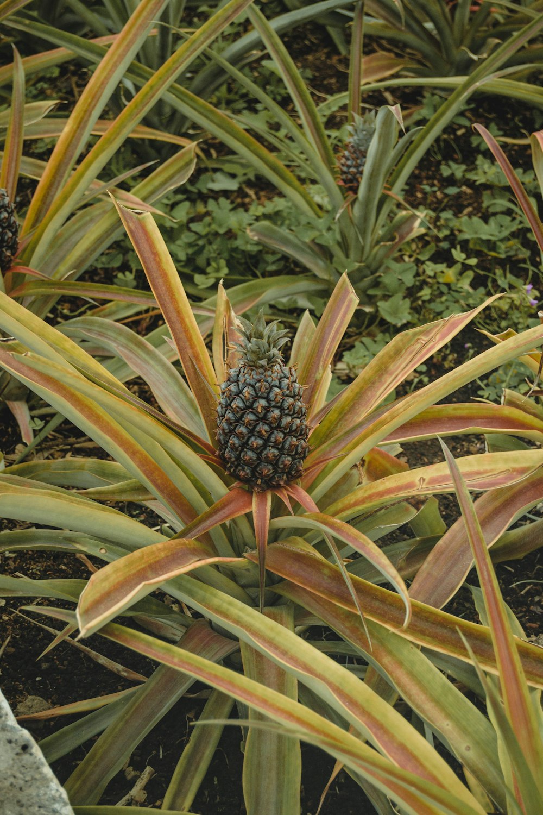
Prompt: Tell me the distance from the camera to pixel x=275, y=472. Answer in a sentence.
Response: It's roughly 1.35 meters from the lens.

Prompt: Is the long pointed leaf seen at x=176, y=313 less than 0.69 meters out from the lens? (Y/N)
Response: N

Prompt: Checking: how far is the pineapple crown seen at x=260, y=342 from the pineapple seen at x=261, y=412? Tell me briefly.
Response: About 0.08 meters.

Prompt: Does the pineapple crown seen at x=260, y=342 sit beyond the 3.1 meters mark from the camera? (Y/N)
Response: N

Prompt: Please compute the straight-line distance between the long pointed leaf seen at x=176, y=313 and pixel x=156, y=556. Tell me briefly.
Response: Just about 0.35 meters.

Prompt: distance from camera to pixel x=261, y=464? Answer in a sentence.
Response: Pixel x=261, y=464 sits about 1.34 meters away.

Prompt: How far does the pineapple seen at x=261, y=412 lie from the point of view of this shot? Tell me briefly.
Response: About 1.32 meters from the camera.

